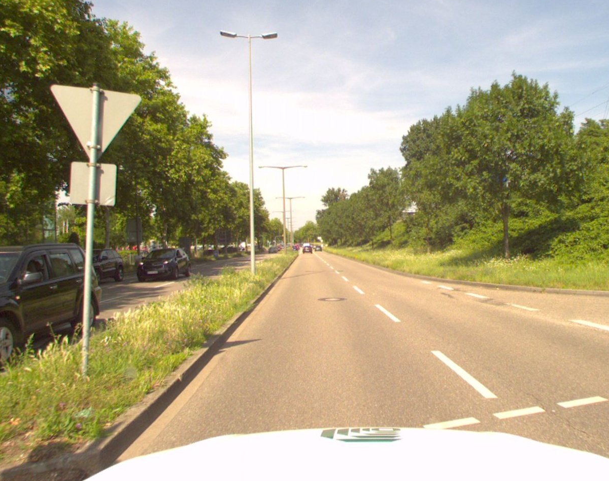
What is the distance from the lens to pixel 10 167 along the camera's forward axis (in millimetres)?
25512

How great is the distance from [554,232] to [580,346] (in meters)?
17.5

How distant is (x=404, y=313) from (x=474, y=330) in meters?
2.33

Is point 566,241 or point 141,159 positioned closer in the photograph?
point 566,241

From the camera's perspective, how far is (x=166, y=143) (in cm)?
3433

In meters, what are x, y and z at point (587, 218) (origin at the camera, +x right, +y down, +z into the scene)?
(13.59, -1.04, 22.19)

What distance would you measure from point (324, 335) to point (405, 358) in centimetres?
201

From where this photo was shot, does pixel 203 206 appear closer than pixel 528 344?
No

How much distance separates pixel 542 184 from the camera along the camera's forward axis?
62.6 feet

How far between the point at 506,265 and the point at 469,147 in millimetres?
5327

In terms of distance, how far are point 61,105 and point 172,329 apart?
11.5ft

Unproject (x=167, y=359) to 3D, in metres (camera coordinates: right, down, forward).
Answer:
(-1.50, 1.31, 5.64)

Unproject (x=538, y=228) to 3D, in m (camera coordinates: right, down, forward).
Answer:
(12.29, -0.59, 24.48)

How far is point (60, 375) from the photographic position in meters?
4.84

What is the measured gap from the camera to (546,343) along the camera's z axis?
21.8 feet

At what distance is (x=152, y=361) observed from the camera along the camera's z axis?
5458mm

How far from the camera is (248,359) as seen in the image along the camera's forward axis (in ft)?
21.4

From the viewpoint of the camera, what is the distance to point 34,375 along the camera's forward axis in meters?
4.78

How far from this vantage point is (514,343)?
6.85 metres

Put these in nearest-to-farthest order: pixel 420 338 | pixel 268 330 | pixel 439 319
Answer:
pixel 420 338 < pixel 268 330 < pixel 439 319

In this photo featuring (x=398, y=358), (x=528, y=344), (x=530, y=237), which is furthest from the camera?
(x=530, y=237)

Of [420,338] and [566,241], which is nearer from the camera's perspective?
[420,338]

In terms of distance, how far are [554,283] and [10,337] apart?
13.9m
